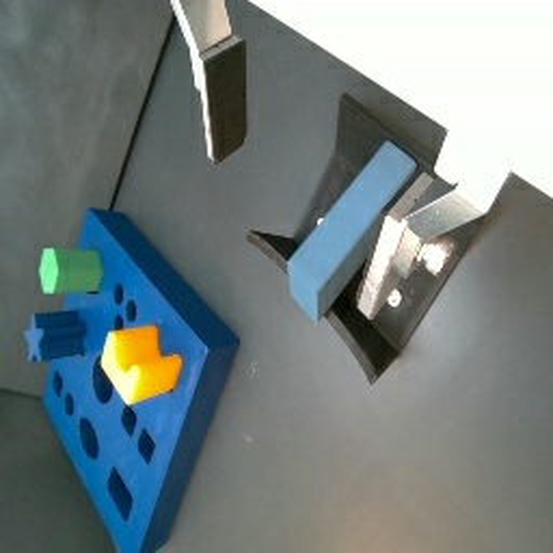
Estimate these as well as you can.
[INFO] pixel (206, 68) depth from viewpoint: 0.143 metres
[INFO] pixel (372, 532) depth from viewpoint: 0.284 metres
[INFO] pixel (305, 232) depth from viewpoint: 0.307 metres
